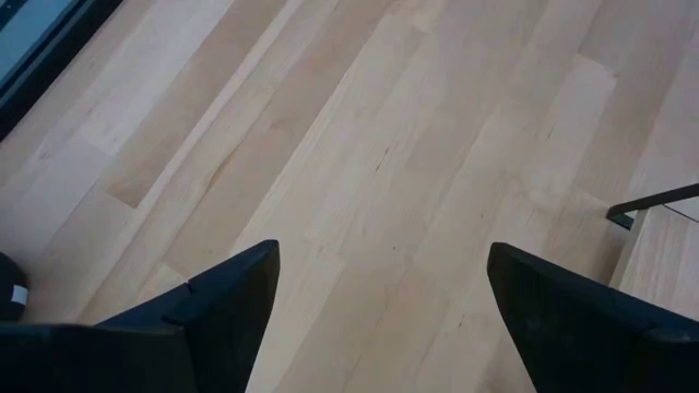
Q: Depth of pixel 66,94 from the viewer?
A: Its depth is about 34.1 cm.
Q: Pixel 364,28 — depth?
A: Its depth is about 35.8 cm.
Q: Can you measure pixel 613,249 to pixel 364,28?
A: Just about 31.4 cm.
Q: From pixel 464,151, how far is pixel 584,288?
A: Roughly 27.2 cm in a straight line.
